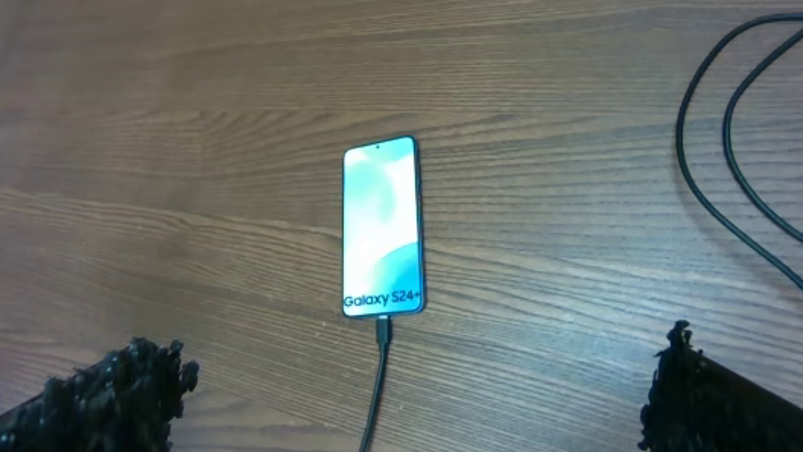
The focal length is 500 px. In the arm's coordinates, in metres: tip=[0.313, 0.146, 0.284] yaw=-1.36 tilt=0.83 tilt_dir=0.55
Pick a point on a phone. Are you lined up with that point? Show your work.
Phone: at (384, 276)
Where the gripper would land, going straight down: (560, 364)
Gap right in the image ≈ -0.138 m
Gap up in the image ≈ 0.071 m
Image right, in the arm's axes = (cos(yaw), sin(yaw)) = (cos(-1.36), sin(-1.36)) = (0.209, -0.978)
Image up, in the arm's axes = (-sin(yaw), cos(yaw)) = (0.978, 0.209)
Move = gap right * image right + gap up * image up = -0.138 * (0.209, -0.978) + 0.071 * (0.978, 0.209) = (0.041, 0.150) m
Target = tip + move = (0.313, 0.146) + (0.041, 0.150) = (0.354, 0.296) m
Length of the move = sqrt(0.041^2 + 0.150^2) = 0.156 m
Lined up (within 0.02 m)? 0.156 >= 0.02, so no
